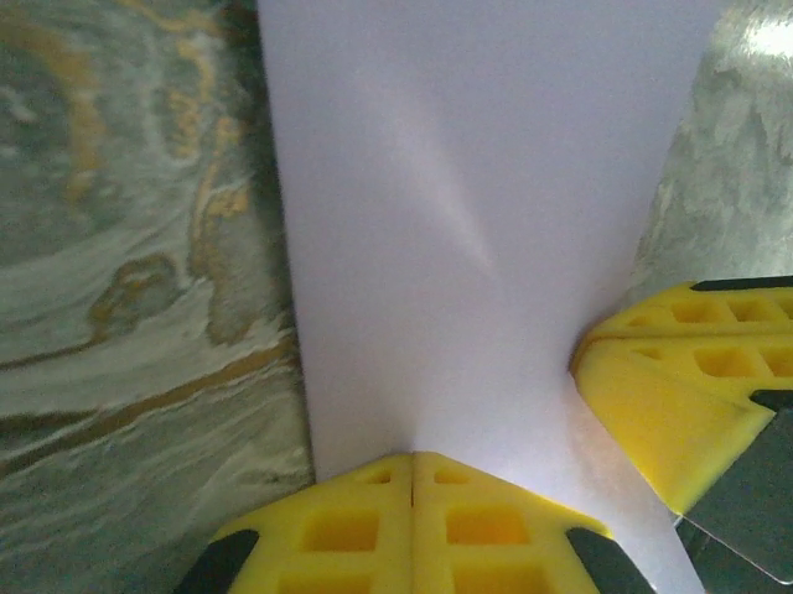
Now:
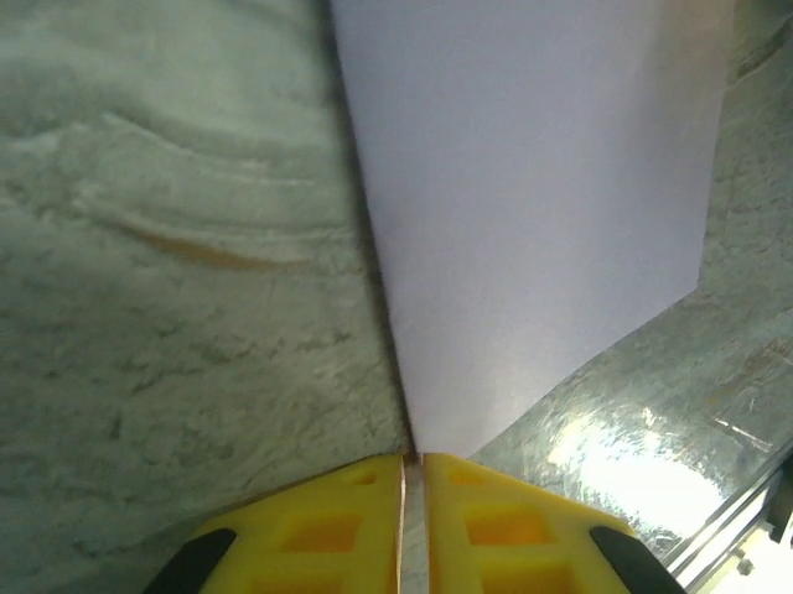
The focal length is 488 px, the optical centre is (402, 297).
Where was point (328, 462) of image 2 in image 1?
moved
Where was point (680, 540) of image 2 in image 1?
out of view
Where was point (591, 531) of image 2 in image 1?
on the gripper
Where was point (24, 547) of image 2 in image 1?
out of view
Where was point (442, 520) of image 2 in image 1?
on the gripper
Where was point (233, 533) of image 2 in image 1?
on the gripper
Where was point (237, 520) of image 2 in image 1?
on the gripper
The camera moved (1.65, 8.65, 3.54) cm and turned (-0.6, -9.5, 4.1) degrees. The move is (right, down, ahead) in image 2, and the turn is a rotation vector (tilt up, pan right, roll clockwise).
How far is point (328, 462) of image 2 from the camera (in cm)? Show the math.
Same point in image 1: it moved, so can't triangulate
Depth ~ 8.2 cm
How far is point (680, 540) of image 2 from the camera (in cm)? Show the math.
Same point in image 1: out of view, so can't triangulate
Depth ~ 21.3 cm
